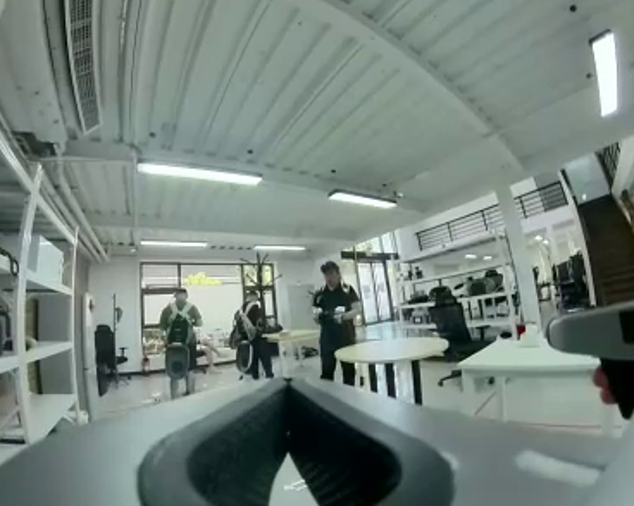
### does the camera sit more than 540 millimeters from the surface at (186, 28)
yes

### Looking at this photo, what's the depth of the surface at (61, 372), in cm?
172 centimeters

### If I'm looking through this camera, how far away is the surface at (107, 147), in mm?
1866 millimeters

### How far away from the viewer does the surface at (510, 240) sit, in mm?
3622 millimeters

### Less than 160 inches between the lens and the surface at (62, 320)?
yes

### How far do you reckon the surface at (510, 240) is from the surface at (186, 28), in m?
4.64 meters

